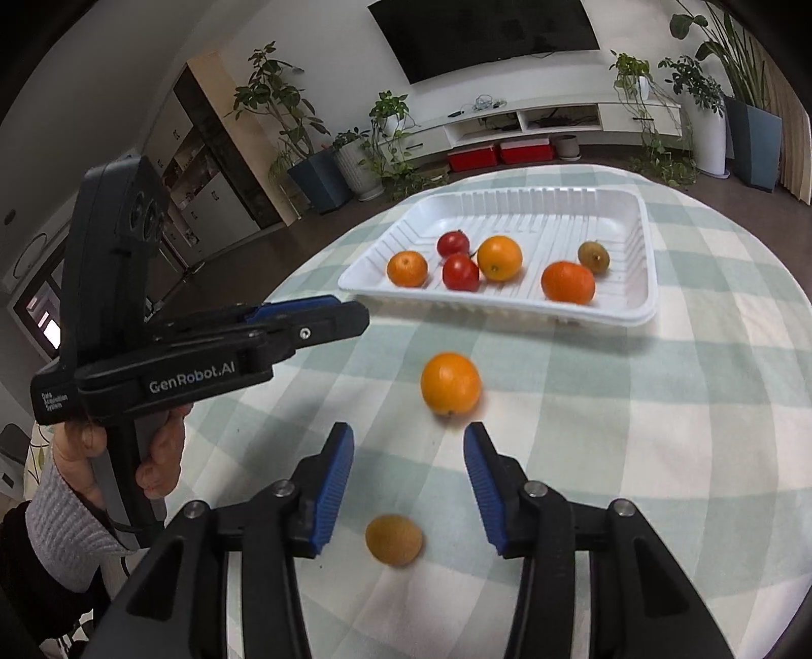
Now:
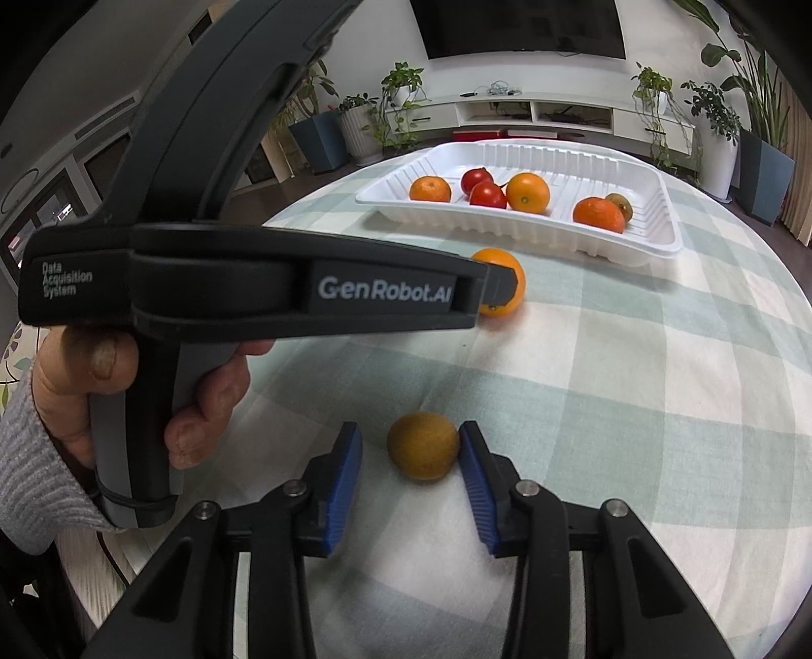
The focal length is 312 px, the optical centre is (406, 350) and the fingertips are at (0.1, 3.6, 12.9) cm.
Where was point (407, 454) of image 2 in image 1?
[382, 546]
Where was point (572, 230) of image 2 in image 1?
[536, 310]
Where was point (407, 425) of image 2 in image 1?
[381, 525]
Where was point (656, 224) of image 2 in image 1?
[634, 268]
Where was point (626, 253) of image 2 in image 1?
[595, 322]
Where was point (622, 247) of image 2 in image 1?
[589, 319]
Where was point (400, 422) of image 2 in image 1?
[375, 522]
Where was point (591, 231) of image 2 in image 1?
[555, 309]
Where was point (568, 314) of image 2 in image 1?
[529, 402]
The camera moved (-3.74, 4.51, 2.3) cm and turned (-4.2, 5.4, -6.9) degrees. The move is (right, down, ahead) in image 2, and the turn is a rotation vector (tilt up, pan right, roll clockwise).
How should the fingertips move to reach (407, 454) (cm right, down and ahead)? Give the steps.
Match in image 1: (382, 546)
Lens distortion: too large to triangulate
Depth by eye ~ 10.7 cm
Right of the camera = (x - centre x) * depth / focal length = (407 - 406) * 10.7 / 312 = 0.0 cm
Down from the camera = (y - centre y) * depth / focal length = (454 - 350) * 10.7 / 312 = 3.6 cm
From the fingertips = (right, down, depth) - fingertips = (0.0, 3.6, 10.7) - (0.1, 3.6, 12.9) = (-0.1, 0.0, -2.2) cm
Between the fingers? yes
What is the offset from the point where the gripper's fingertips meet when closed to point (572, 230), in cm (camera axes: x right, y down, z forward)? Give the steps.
Match in image 1: (536, 310)
Lens distortion: too large to triangulate
Depth by eye ~ 16.4 cm
Right of the camera ~ 10.3 cm
Down from the camera ~ -7.5 cm
From the fingertips = (right, down, depth) - fingertips = (10.3, -7.5, 16.4) - (0.1, 3.6, 12.9) = (10.2, -11.1, 3.5) cm
Between the fingers? no
